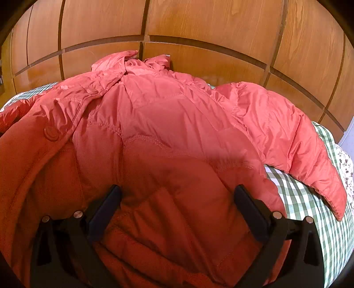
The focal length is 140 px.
From the viewpoint of this photo, the point at (285, 109) is 19.5 centimeters away.
Of the point at (108, 199) and the point at (209, 69), the camera is closer to the point at (108, 199).
The point at (140, 185) appears at a camera distance of 11.7 centimeters.
In the real scene, the point at (131, 186) and the point at (140, 185) are separated by 0.8 centimeters, point to point.
The point at (225, 198) has a depth from the camera of 10.7 centimeters.
In camera coordinates, the point at (138, 240) has a depth of 8.6 centimeters.
As the crow flies, the point at (285, 109) to the point at (108, 199) is 30.4 centimeters.
